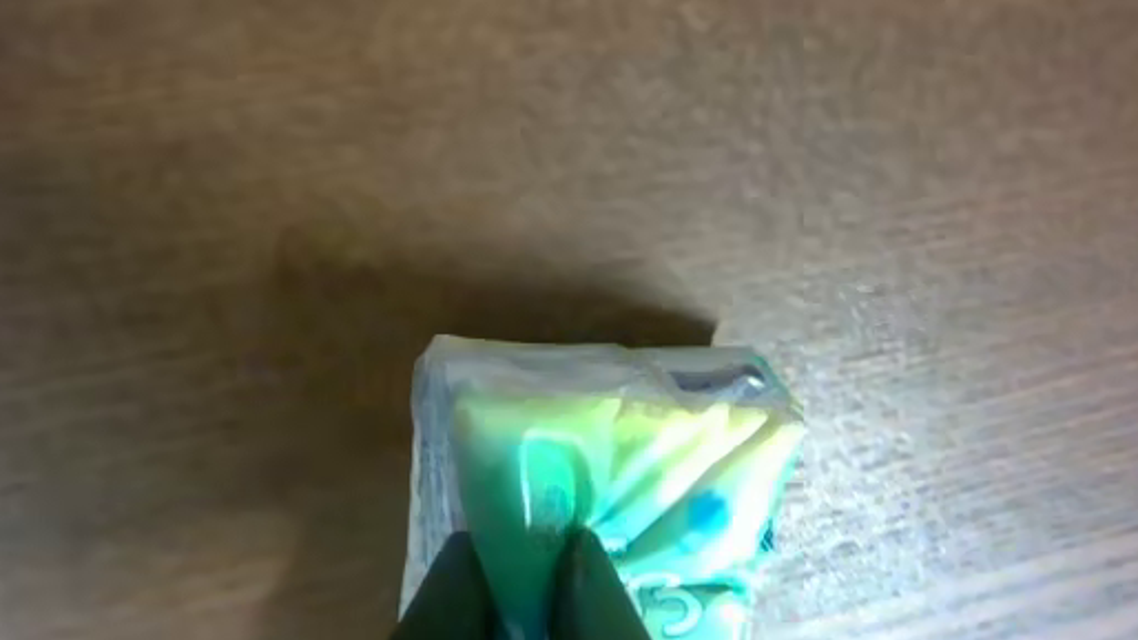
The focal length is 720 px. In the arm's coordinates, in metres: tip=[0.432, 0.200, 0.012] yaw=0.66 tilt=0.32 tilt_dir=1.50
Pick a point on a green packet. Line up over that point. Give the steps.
Green packet: pixel (625, 444)
Spot straight below the gripper: (512, 573)
Error right in the picture: about 0.013 m
Error up in the picture: about 0.020 m
Picture right, in the arm's axes = (cos(yaw), sin(yaw)) = (cos(0.66), sin(0.66)) = (0.790, 0.613)
Picture up, in the arm's axes = (-sin(yaw), cos(yaw)) = (-0.613, 0.790)
Move = error right * picture right + error up * picture up = 0.013 * (0.790, 0.613) + 0.020 * (-0.613, 0.790) = (-0.002, 0.024) m
Target = tip + move = (0.432, 0.200) + (-0.002, 0.024) = (0.430, 0.224) m
Distance to move = sqrt((-0.002)^2 + 0.024^2) = 0.024 m
Lined up before the move (within 0.02 m)? 0.024 >= 0.02, so no
